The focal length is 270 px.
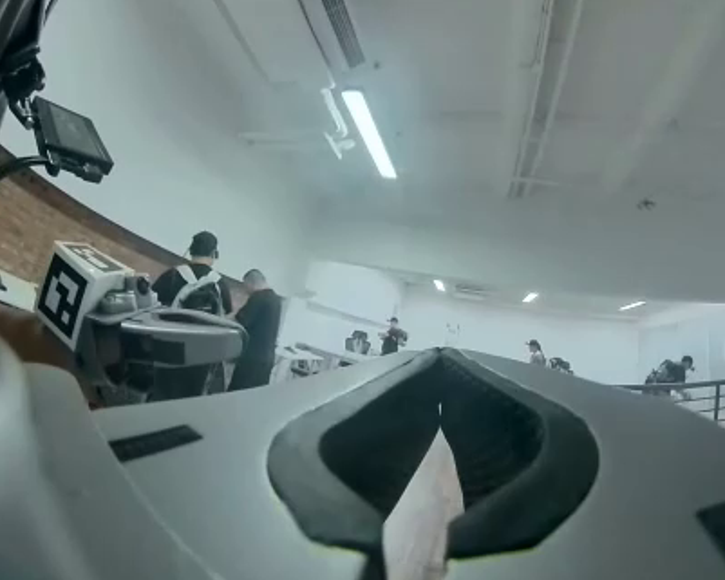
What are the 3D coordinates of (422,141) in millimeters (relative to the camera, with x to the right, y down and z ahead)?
(658, -1781, 2913)

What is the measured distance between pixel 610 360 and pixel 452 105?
8016mm

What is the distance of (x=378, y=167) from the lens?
107.72 inches

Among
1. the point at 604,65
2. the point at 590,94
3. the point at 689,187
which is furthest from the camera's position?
the point at 689,187

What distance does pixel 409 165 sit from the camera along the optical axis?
344.9 cm

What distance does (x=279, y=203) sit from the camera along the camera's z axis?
3.69 meters

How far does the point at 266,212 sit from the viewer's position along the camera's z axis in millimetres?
3551

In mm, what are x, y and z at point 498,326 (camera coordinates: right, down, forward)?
(3342, 1045, 6431)

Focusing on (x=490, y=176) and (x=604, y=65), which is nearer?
(x=604, y=65)

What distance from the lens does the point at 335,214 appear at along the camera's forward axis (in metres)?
4.46

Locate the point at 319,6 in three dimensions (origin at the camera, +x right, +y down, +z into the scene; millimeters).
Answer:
(-383, -1571, 1086)

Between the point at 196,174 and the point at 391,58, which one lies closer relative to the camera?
the point at 391,58

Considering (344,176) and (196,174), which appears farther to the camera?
(344,176)

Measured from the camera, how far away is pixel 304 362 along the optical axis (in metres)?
4.54

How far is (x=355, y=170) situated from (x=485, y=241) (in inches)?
86.09

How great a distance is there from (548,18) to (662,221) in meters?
3.64

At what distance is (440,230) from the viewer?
3762 millimetres

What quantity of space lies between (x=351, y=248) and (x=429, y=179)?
5.224 ft

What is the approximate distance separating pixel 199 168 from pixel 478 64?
9.518 ft

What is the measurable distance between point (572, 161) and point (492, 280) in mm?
1948

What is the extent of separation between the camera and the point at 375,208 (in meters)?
4.20

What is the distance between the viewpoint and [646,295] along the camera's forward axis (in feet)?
8.22

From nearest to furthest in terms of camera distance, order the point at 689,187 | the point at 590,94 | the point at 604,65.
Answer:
the point at 604,65
the point at 590,94
the point at 689,187
